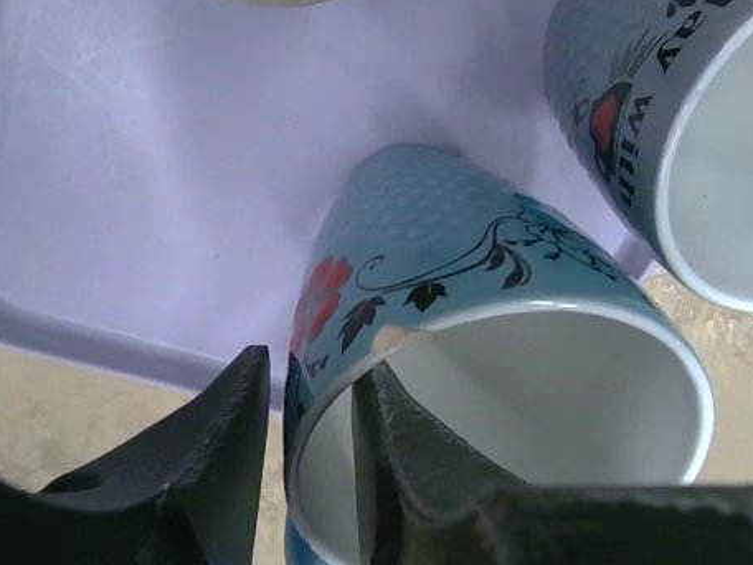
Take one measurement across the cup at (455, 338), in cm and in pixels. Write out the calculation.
Real size ≈ 6.7 cm
Opposite edges: (286, 388), (637, 286)
Size in the image = sqrt((637 - 286)^2 + (388 - 286)^2) = 366 px
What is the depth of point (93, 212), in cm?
19.9
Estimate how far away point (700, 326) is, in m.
0.25
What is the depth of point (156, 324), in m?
0.22
